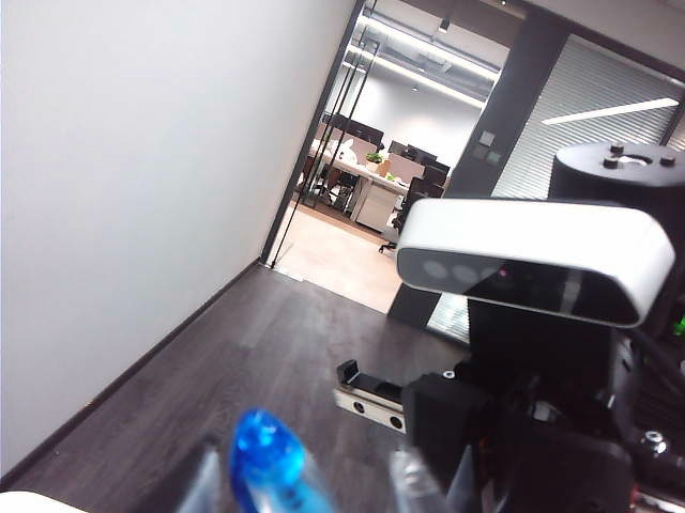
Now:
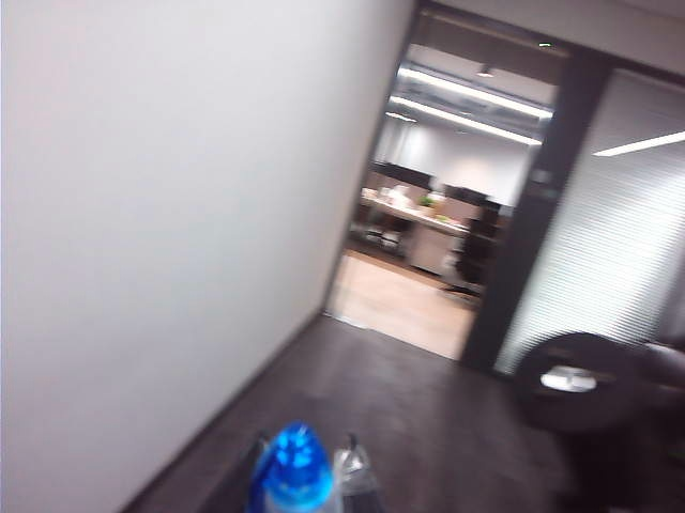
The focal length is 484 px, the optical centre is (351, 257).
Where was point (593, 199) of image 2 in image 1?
[534, 167]
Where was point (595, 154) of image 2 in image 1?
[543, 122]
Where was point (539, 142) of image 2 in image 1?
[490, 106]
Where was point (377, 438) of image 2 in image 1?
[306, 387]
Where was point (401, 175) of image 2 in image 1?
[352, 129]
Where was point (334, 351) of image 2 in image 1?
[270, 301]
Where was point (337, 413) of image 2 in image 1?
[268, 362]
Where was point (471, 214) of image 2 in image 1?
[419, 173]
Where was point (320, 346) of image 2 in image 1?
[255, 296]
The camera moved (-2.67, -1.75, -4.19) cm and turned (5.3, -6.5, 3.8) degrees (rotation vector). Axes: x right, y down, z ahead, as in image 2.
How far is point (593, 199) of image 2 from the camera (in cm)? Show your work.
Match in image 1: (534, 167)
Lens distortion: small
With the camera's turn undone = (534, 167) rotated by (-5.3, 6.5, -3.8) degrees = (591, 195)
Shift in y = 195 - 199 = -4 px, too small to triangulate
Estimated depth ~ 298.0 cm
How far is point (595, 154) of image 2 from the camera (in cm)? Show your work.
Match in image 1: (543, 122)
Lens distortion: small
With the camera's turn undone = (543, 122) rotated by (-5.3, 6.5, -3.8) degrees = (596, 149)
Shift in y = 149 - 154 = -5 px, too small to triangulate
Estimated depth ~ 293.9 cm
